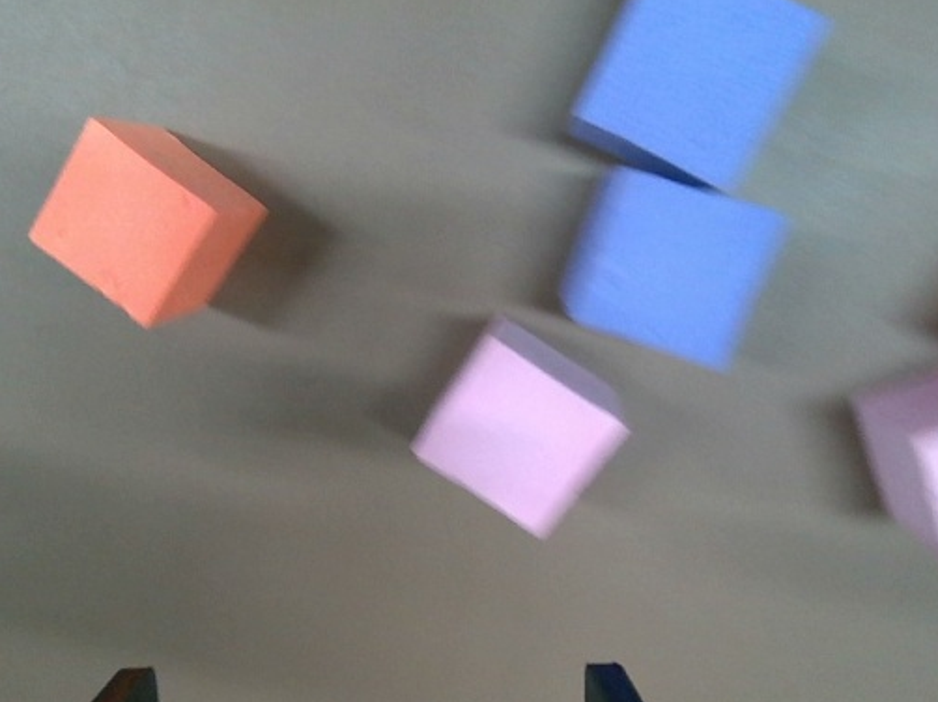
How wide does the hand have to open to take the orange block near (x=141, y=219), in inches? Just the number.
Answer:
3.2
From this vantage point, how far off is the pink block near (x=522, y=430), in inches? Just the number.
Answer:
11.4
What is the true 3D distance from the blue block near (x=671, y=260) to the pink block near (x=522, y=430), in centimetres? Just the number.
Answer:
8.5
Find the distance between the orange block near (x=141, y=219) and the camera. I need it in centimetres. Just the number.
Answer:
29.0
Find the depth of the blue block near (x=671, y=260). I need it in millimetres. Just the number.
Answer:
261
